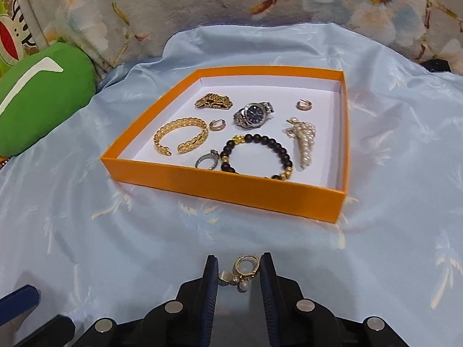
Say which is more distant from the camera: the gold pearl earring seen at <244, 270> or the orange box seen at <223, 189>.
The orange box.

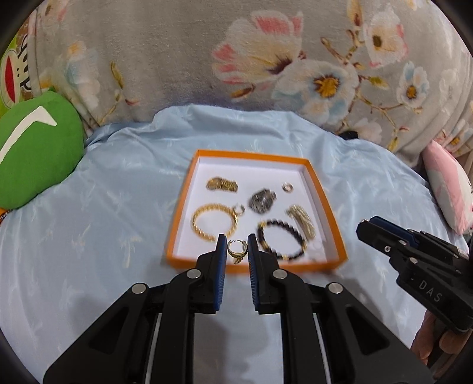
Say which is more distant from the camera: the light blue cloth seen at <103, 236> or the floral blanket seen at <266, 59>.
The floral blanket.

